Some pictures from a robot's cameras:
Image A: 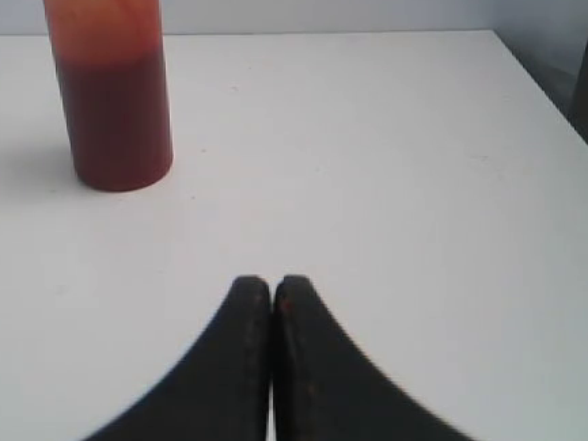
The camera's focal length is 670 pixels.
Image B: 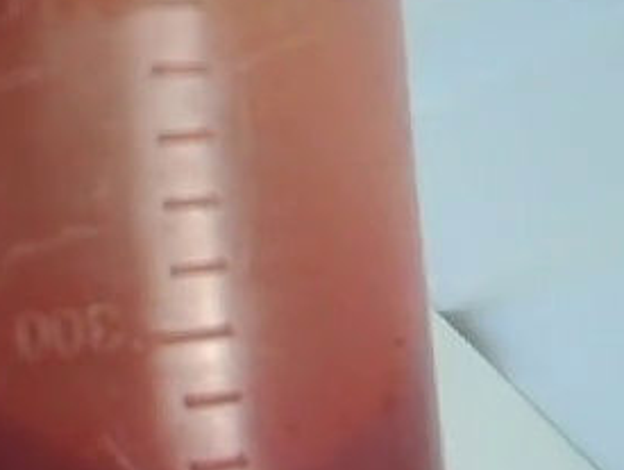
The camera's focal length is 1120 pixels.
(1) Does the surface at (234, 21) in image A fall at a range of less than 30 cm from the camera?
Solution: No
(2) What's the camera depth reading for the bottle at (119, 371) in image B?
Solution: 7.6 cm
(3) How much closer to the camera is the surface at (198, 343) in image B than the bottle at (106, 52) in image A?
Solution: 34.3 cm
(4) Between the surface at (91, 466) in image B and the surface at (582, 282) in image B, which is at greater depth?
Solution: The surface at (582, 282) in image B
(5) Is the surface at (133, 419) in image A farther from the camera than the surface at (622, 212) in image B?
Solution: No
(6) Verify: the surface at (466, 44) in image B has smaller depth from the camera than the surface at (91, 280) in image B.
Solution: No
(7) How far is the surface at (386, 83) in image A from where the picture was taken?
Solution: 60.3 cm
